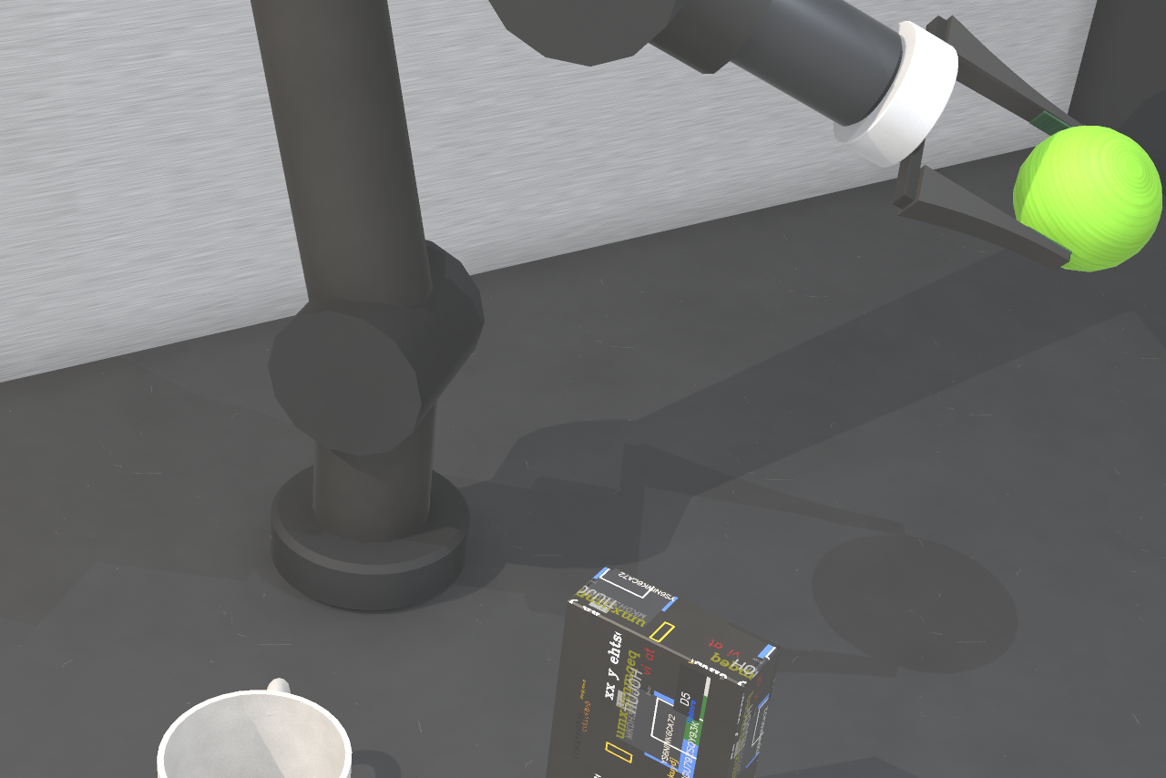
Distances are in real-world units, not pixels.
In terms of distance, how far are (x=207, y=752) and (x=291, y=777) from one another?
0.154ft

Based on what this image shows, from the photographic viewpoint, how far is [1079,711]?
1093mm

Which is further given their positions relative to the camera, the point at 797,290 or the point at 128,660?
the point at 797,290

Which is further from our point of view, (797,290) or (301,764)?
(797,290)

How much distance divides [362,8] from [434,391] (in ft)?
0.71

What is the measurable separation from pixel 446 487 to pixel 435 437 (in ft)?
0.37

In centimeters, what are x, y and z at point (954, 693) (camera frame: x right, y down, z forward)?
(21.8, 17.9, 109.4)

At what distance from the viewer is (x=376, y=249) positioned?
100.6cm

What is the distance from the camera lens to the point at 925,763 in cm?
104.1

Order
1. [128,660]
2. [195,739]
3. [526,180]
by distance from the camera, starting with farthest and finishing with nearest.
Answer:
[526,180]
[128,660]
[195,739]

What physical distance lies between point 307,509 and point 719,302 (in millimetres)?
455

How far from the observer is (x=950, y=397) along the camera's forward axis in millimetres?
1375

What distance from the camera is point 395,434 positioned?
103.4 centimetres

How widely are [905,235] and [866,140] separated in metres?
0.76

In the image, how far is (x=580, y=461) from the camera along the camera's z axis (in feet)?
4.12

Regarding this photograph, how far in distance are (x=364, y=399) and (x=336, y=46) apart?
0.648 feet

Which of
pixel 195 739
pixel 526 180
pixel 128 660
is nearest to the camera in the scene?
pixel 195 739

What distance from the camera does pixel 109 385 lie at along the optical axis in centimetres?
127.7

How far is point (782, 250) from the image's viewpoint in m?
1.55

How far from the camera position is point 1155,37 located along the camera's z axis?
1.68 m

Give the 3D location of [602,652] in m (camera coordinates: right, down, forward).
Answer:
(0.009, 0.124, 0.872)

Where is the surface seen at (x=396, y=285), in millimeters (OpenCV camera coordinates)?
(-102, -57, 1020)
